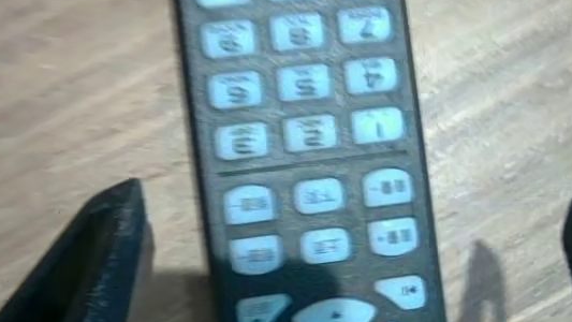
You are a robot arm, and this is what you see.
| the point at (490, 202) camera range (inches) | 6.7 |
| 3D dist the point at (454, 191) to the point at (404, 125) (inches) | 1.2 |
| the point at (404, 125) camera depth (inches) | 5.9 |
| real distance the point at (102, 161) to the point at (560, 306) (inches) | 4.6 |
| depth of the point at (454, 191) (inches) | 6.7 |
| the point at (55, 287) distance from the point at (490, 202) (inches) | 4.3 |
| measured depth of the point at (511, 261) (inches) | 6.6 |
